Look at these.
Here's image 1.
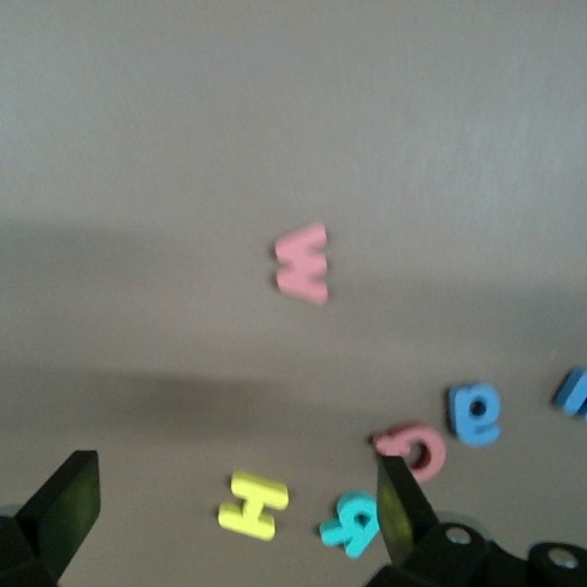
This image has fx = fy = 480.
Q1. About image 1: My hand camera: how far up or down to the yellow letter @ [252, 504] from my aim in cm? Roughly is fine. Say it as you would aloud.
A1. five centimetres down

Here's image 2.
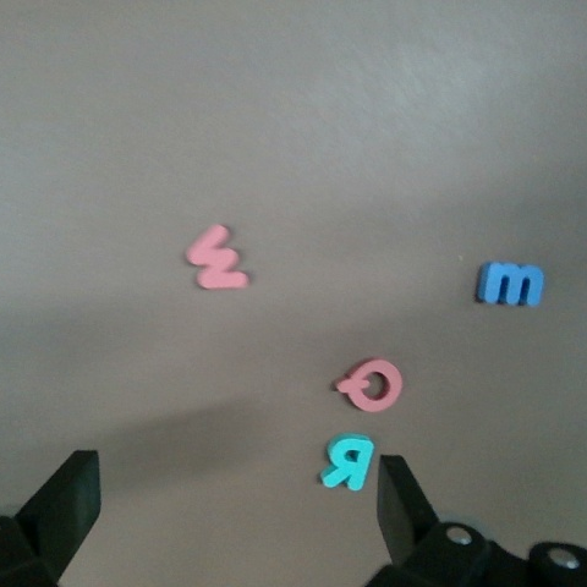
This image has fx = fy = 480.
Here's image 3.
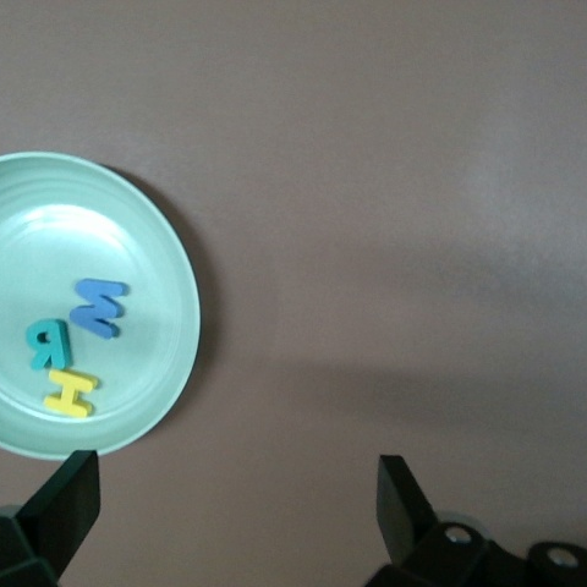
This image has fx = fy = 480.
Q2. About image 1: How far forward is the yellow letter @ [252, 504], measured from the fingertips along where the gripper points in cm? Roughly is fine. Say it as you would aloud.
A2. eight centimetres

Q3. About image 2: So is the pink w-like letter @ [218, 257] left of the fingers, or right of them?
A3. left

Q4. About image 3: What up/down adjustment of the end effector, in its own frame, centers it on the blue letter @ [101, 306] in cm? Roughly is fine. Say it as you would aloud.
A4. four centimetres up

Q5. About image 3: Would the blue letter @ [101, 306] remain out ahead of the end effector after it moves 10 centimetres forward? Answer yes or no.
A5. yes

